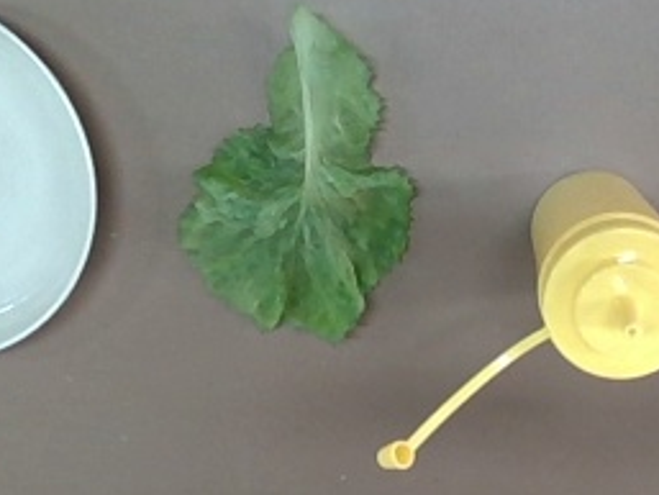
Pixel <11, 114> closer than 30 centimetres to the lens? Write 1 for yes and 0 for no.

0

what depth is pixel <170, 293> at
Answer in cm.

57.6 centimetres

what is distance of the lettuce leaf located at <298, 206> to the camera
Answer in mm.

533 millimetres

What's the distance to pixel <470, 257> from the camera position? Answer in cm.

54.3 centimetres

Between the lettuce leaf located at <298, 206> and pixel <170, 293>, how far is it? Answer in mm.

97 millimetres

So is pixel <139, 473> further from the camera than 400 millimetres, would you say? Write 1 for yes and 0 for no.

1

